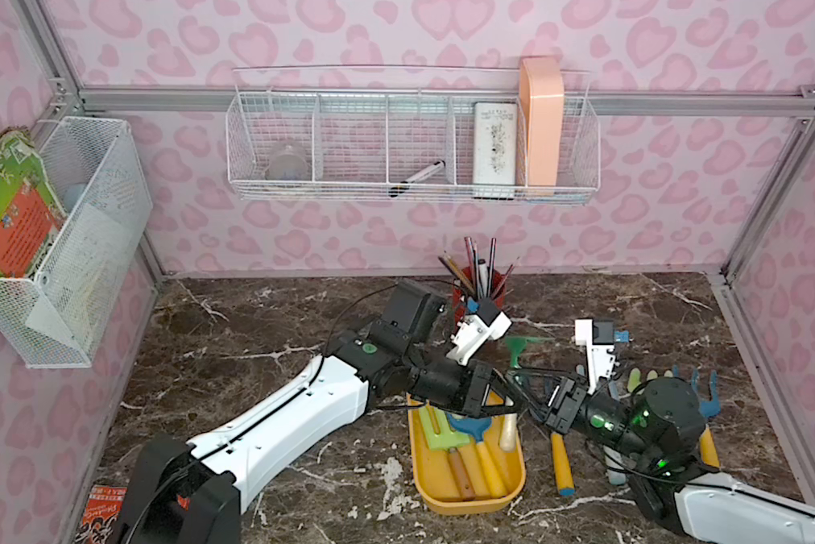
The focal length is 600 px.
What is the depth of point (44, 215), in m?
0.815
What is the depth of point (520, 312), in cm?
116.4
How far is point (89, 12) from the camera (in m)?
0.878
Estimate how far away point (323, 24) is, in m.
0.907
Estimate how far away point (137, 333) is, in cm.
120.6
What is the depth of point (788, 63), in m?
0.945
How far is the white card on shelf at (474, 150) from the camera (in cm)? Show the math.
Opposite edges: (474, 196), (475, 103)
True size ≈ 14.6 cm
Apparent size = √((475 - 474)² + (196 - 103)²) = 93 px
Distance from the camera = focal length · true size / apparent size = 600 · 14.6 / 93 = 94.2 cm
